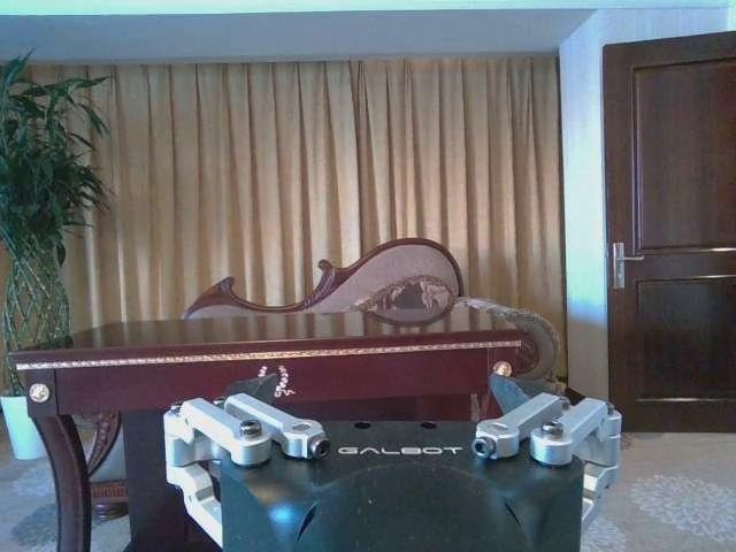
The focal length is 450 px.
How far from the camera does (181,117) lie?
310.4cm

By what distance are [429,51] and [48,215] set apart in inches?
97.46

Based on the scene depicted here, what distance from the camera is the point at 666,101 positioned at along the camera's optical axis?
2254mm

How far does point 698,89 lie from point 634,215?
682 millimetres

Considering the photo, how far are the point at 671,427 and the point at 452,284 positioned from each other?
1347mm

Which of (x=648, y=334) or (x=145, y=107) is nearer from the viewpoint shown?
(x=648, y=334)

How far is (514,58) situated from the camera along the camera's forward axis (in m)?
3.244

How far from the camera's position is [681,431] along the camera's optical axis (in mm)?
2305

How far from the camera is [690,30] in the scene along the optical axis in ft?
7.914

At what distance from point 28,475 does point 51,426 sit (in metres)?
1.554

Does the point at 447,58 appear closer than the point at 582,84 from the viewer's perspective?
No

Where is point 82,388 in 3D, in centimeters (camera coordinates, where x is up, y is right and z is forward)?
(-25.5, -65.2, 103.7)

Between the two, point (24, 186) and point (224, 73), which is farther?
point (224, 73)

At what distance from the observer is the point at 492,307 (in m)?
2.063

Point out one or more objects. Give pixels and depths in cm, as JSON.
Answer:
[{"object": "dark wooden door", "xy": [673, 230], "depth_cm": 227.6}]

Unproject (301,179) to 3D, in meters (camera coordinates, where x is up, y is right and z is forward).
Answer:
(0.697, -0.429, 3.170)

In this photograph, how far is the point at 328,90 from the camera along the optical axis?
3146 mm

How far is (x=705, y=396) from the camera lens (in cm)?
230.3
